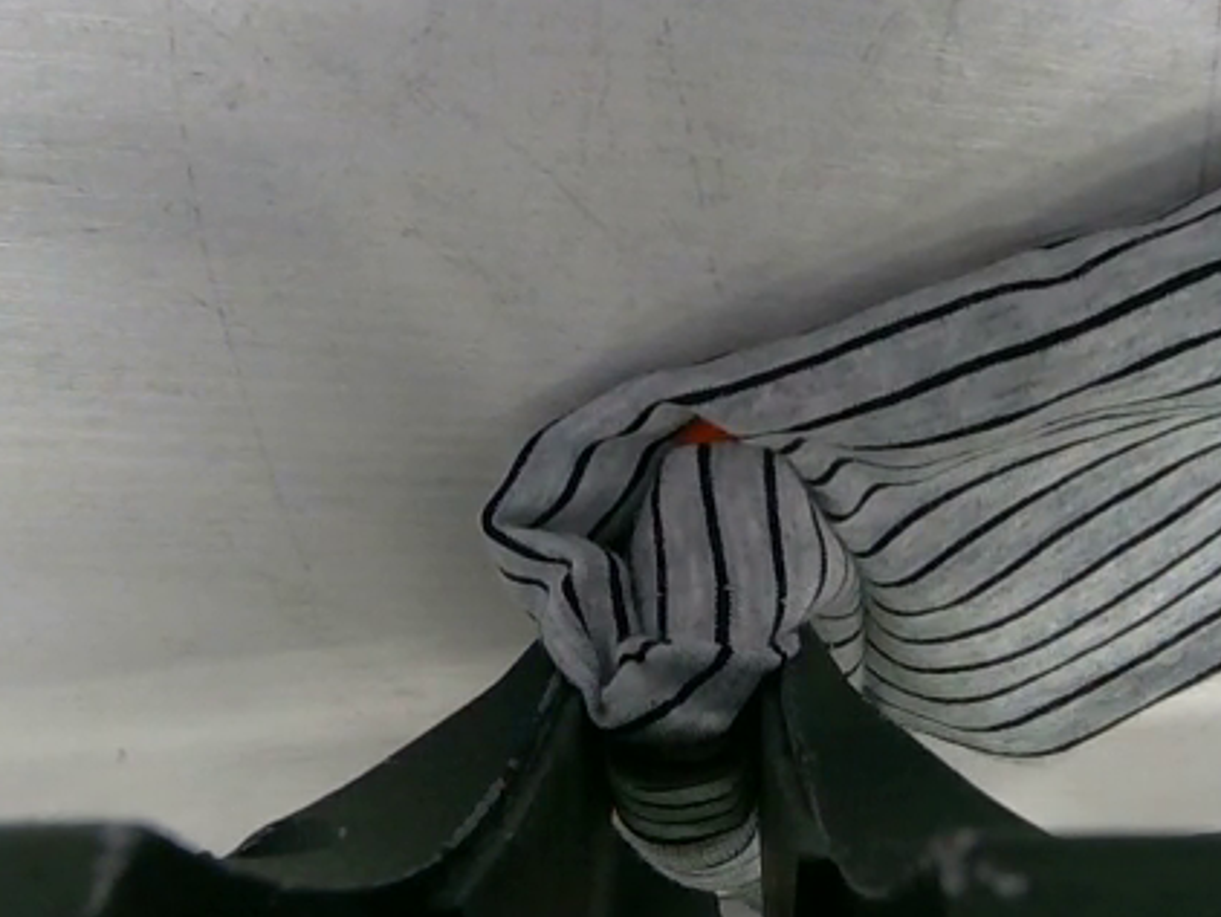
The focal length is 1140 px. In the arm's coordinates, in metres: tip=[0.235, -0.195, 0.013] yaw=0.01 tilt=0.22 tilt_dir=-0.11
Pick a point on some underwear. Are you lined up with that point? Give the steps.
Underwear: pixel (1173, 496)
Going straight down, the gripper lands at: (693, 609)
Gap right in the image ≈ 0.063 m
Gap up in the image ≈ 0.010 m
Image right, in the arm's axes = (cos(yaw), sin(yaw)) = (cos(0.01), sin(0.01)) = (1.000, 0.010)
Image up, in the arm's axes = (-sin(yaw), cos(yaw)) = (-0.010, 1.000)
Move = gap right × image right + gap up × image up = 0.063 × (1.000, 0.010) + 0.010 × (-0.010, 1.000) = (0.063, 0.011) m
Target = tip + move = (0.235, -0.195) + (0.063, 0.011) = (0.298, -0.184) m
Length of the move = √(0.063² + 0.011²) = 0.064 m
Lined up (within 0.02 m)? 0.064 ≥ 0.02, so no
